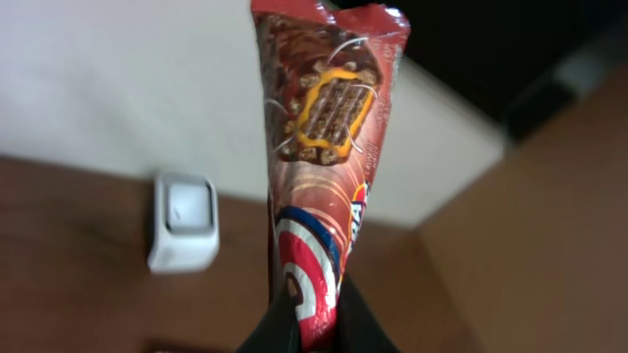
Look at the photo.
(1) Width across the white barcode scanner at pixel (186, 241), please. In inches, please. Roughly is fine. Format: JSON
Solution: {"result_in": 3}
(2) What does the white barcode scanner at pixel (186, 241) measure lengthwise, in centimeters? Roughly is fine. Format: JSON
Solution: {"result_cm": 14}
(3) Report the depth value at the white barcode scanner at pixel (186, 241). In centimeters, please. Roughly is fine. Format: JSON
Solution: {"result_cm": 43}
